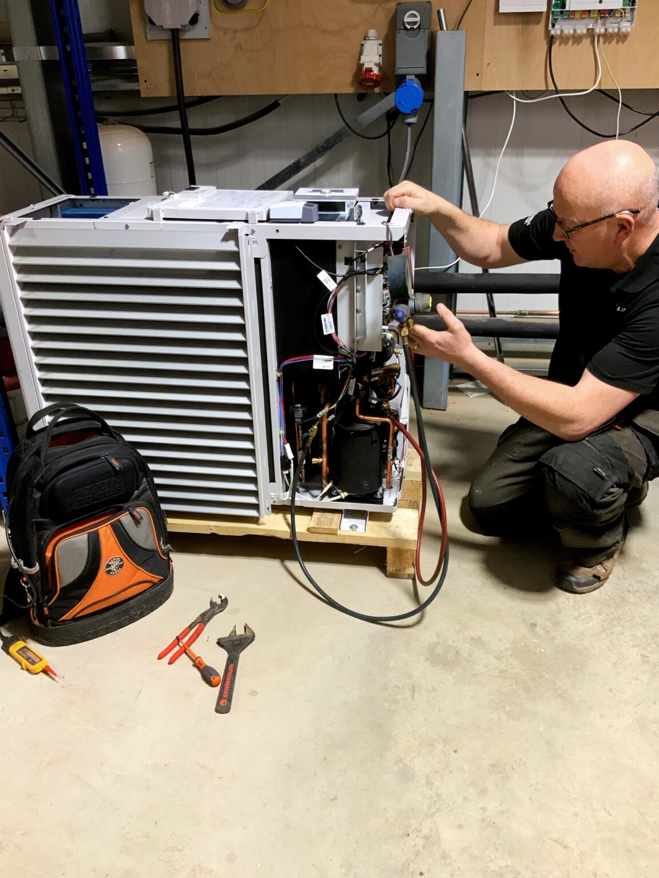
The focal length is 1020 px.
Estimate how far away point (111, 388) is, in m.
2.156
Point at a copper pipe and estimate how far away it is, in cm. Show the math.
Pixel: (324, 440)
Edge pixels: (324, 387), (324, 487)
Size in the image = 487 - 387 = 100 px
True size ≈ 20.8 cm
Depth = focal length · true size / size in the image = 1020 · 20.8 / 100 = 212.2 cm
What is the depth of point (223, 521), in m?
2.244
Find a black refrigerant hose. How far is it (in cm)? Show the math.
Pixel: (436, 501)
Edge pixels: (352, 614), (407, 348)
Size in the image = √((407 - 352)² + (614 - 348)²) = 272 px
True size ≈ 56.0 cm
Depth = focal length · true size / size in the image = 1020 · 56.0 / 272 = 210.0 cm
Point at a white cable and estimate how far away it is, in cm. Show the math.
Pixel: (537, 100)
Edge pixels: (416, 270), (604, 55)
Size in the image = √((604 - 416)² + (270 - 55)²) = 286 px
True size ≈ 80.6 cm
Depth = focal length · true size / size in the image = 1020 · 80.6 / 286 = 287.5 cm
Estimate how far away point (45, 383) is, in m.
2.170
